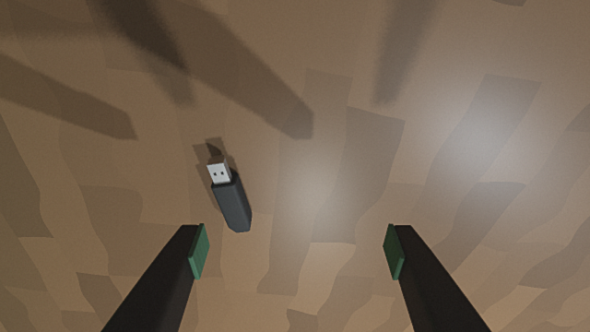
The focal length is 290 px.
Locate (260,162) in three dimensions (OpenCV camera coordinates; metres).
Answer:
(-0.017, -0.002, 0.144)

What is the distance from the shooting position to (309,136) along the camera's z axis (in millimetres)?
135

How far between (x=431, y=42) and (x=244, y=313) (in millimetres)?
222

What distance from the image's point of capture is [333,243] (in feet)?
0.59

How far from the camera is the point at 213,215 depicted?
16.5 centimetres

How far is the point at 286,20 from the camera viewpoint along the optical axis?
0.349 feet

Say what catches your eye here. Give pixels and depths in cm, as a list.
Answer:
- plug [230, 195]: 14.1 cm

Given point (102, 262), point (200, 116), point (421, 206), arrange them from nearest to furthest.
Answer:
point (200, 116), point (421, 206), point (102, 262)

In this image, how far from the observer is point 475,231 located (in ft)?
0.57

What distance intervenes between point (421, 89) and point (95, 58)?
0.13m

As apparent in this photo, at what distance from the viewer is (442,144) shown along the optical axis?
0.14 metres

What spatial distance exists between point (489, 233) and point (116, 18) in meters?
0.22

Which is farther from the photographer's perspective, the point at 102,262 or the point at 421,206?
the point at 102,262

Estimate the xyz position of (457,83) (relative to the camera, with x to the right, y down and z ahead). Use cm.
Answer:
(6.8, -3.4, 12.0)

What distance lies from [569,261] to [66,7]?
301mm

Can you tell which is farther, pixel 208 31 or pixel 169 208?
pixel 169 208

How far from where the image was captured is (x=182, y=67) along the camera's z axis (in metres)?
0.12

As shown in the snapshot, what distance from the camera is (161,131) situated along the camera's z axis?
133 mm
